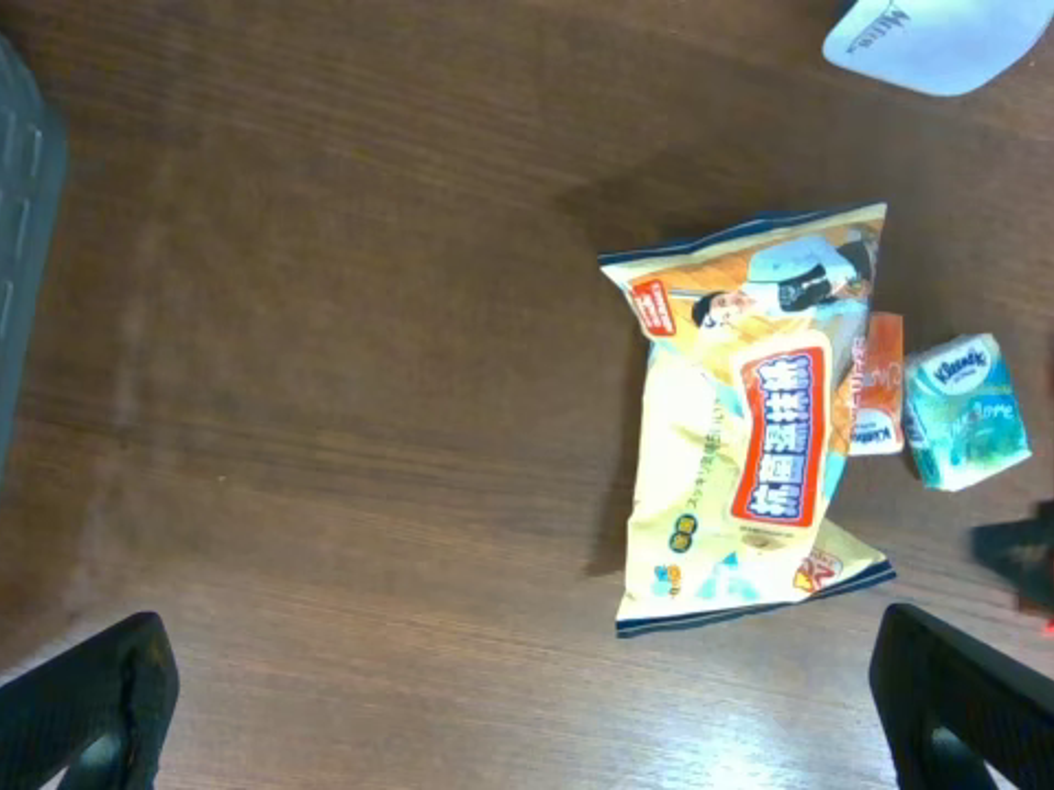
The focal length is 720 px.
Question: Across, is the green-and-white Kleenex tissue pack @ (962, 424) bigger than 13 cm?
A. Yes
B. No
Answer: B

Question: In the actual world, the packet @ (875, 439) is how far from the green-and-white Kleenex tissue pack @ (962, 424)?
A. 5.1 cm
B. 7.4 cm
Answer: A

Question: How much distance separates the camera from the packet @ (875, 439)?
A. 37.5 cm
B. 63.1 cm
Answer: A

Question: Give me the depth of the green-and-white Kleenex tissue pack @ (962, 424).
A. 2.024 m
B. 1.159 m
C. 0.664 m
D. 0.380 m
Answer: D

